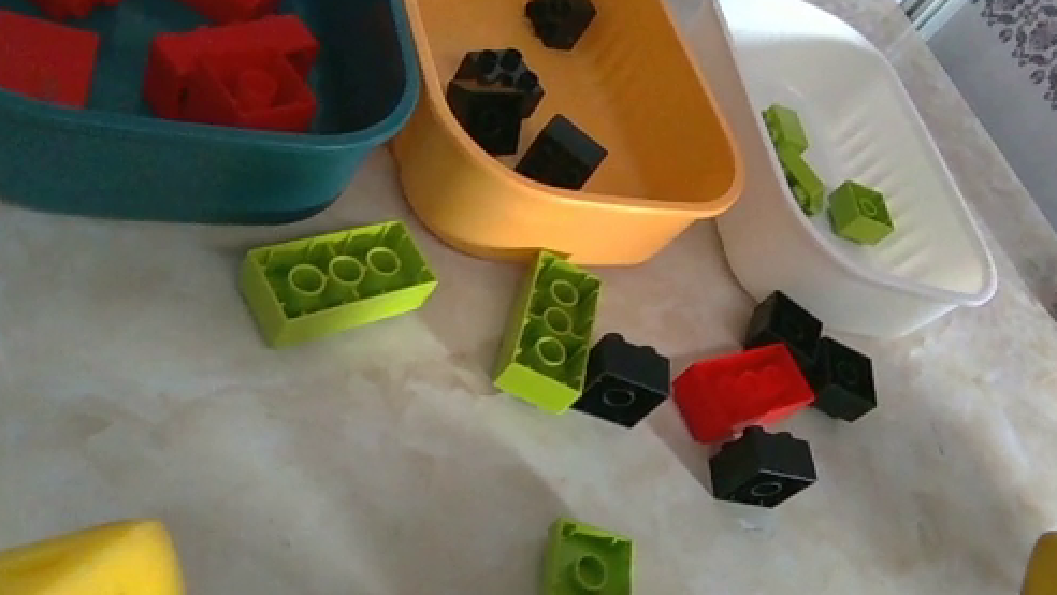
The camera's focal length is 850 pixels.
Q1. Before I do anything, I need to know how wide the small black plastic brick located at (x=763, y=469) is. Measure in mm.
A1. 44

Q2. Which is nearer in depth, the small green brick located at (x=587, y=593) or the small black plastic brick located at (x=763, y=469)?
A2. small green brick

